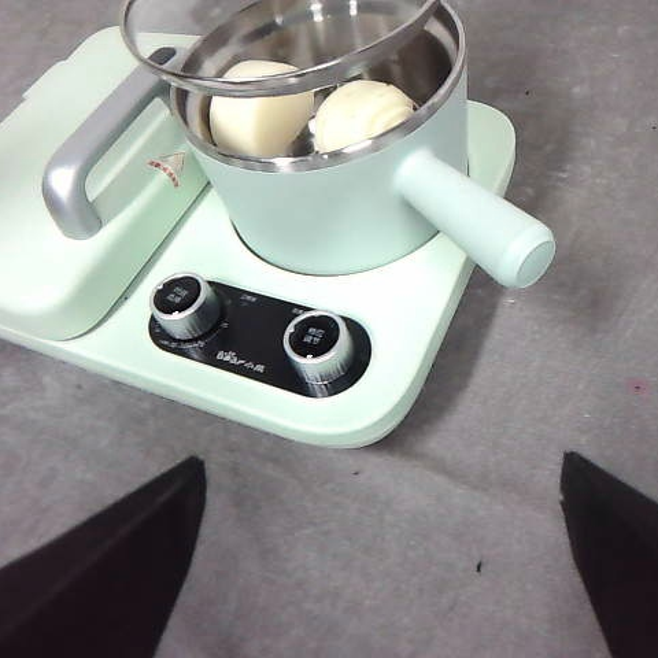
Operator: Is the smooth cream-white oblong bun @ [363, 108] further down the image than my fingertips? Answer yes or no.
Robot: No
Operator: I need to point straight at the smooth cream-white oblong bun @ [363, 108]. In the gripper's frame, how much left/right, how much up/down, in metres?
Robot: Left by 0.010 m; up by 0.061 m
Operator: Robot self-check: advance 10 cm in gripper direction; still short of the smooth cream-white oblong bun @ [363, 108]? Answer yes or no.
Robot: Yes
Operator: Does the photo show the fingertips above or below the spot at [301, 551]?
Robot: Above
